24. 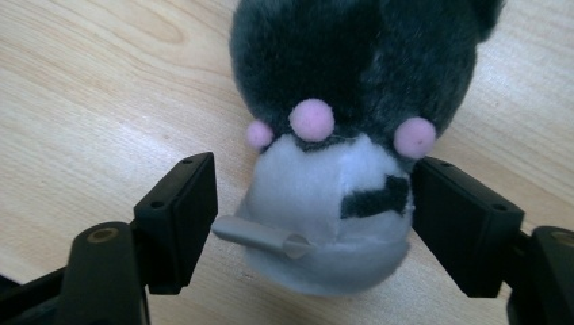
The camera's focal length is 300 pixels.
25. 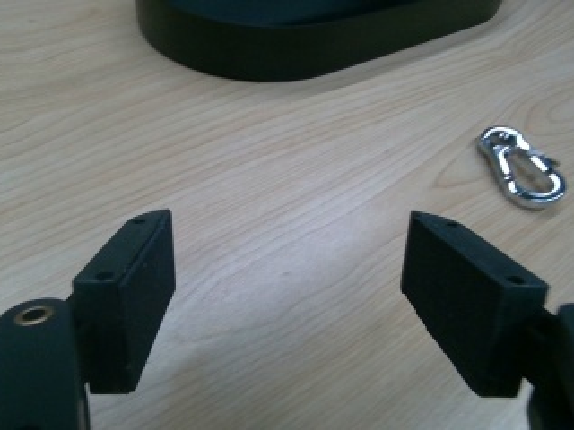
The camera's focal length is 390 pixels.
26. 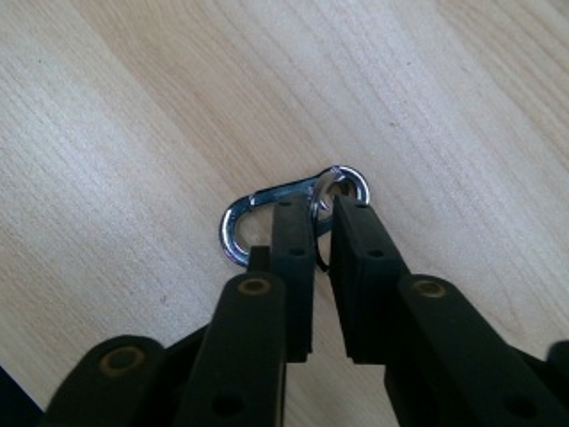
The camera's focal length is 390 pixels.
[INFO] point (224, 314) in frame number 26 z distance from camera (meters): 0.06
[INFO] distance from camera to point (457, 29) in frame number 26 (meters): 0.13
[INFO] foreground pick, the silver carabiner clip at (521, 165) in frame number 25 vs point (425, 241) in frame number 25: point (425, 241) in frame number 25
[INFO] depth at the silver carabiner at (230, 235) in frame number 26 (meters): 0.12
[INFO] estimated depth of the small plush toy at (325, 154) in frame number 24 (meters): 0.07
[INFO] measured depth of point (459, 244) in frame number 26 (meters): 0.13
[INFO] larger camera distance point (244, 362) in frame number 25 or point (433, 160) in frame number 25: point (433, 160) in frame number 25
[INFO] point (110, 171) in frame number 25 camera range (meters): 0.16
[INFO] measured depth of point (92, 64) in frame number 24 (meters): 0.12
